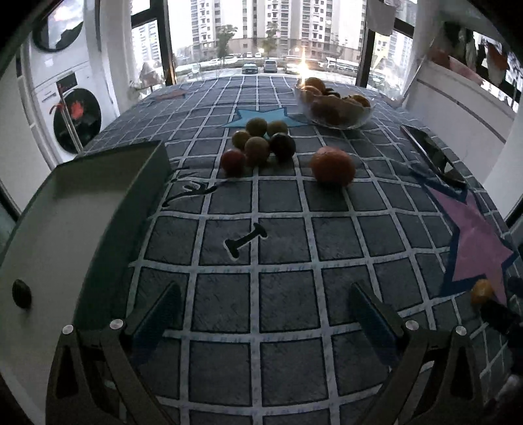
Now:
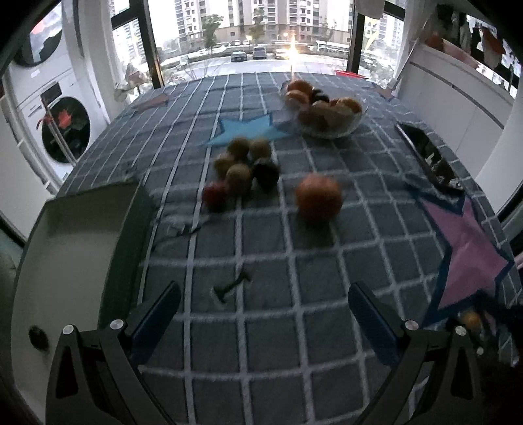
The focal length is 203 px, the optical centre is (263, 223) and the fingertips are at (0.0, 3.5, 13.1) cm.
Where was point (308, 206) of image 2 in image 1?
[324, 169]
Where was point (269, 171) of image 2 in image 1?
[286, 146]
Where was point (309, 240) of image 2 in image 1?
[324, 204]
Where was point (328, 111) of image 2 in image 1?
[340, 102]
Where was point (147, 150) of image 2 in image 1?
[165, 129]
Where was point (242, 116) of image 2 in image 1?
[258, 108]
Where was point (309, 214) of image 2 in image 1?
[325, 178]
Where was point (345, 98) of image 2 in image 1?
[355, 95]
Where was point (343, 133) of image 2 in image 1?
[352, 126]
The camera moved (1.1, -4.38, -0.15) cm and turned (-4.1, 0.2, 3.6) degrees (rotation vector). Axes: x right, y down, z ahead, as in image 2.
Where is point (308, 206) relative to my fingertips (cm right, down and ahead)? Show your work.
In image 1: (324, 169)
Lens distortion: small
Without the rotation = (324, 169) rotated by (4.1, -0.2, -3.6) degrees = (321, 149)
Parallax in y = 149 - 206 = -57 px
Pixels from centre = 149 - 223 = -74 px
Depth = (focal length * move down - pixels from centre * move ahead) / parallax = (203 * (-4.38) - (-74) * (-0.15)) / (-57) = (-889.14 - 11.1) / (-57) = -900.24 / (-57) = 15.8 cm
Right of the camera = (x - centre x) * depth / focal length = (308 - 263) * 15.8 / 203 = 3.5 cm
Down from the camera = (y - centre y) * depth / focal length = (206 - 223) * 15.8 / 203 = -1.3 cm
Offset = (right, down, depth) - fingertips = (3.5, -1.3, 15.8) - (0.0, 3.5, 13.1) = (3.5, -4.8, 2.7) cm
Between the fingers? no
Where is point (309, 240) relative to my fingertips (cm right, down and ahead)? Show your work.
In image 1: (324, 204)
Lens distortion: small
Without the rotation = (324, 204) rotated by (4.1, -0.2, -3.6) degrees = (322, 185)
Parallax in y = 185 - 240 = -55 px
Pixels from centre = 185 - 223 = -38 px
Depth = (focal length * move down - pixels from centre * move ahead) / parallax = (203 * (-4.38) - (-38) * (-0.15)) / (-55) = (-889.14 - 5.7) / (-55) = -894.84 / (-55) = 16.3 cm
Right of the camera = (x - centre x) * depth / focal length = (309 - 263) * 16.3 / 203 = 3.7 cm
Down from the camera = (y - centre y) * depth / focal length = (240 - 223) * 16.3 / 203 = 1.4 cm
Offset = (right, down, depth) - fingertips = (3.7, 1.4, 16.3) - (0.0, 3.5, 13.1) = (3.7, -2.1, 3.2) cm
Between the fingers? no
